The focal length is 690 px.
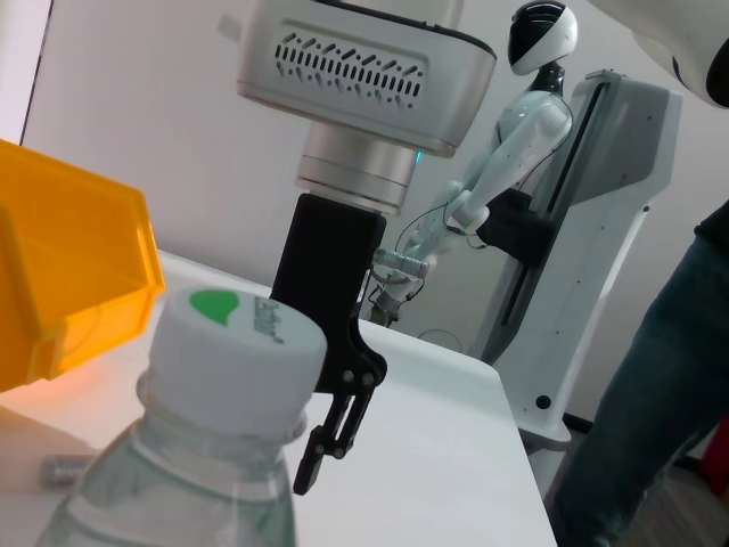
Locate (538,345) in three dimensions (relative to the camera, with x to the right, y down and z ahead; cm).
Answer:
(54.0, 20.6, 207.2)

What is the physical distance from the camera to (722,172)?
8.715ft

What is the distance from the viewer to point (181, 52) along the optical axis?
800mm

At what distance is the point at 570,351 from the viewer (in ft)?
6.73

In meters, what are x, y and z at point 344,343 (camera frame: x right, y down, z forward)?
(-0.006, 0.032, 0.329)

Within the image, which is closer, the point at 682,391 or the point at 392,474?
the point at 392,474

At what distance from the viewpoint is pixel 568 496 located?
1.41 metres

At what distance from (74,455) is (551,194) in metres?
1.84

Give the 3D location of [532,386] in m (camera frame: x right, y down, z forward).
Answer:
(0.530, 0.334, 2.104)

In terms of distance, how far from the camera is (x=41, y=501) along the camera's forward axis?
33.4cm

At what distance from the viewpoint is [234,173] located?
0.83 metres

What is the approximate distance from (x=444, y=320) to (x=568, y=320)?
626mm

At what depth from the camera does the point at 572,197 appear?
1.98 meters

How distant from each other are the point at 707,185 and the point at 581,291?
103.4 cm

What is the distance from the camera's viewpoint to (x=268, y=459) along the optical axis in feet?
0.44

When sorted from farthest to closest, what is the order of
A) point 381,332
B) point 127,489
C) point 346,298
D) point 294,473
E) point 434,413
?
point 381,332 → point 434,413 → point 294,473 → point 346,298 → point 127,489

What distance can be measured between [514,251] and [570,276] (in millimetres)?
174

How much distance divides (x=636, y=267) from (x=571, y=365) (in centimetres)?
89.6

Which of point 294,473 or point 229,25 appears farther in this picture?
point 229,25

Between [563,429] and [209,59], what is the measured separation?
1.76 m

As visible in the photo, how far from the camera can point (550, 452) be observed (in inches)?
83.37

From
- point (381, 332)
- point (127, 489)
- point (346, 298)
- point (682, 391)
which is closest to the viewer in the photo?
point (127, 489)
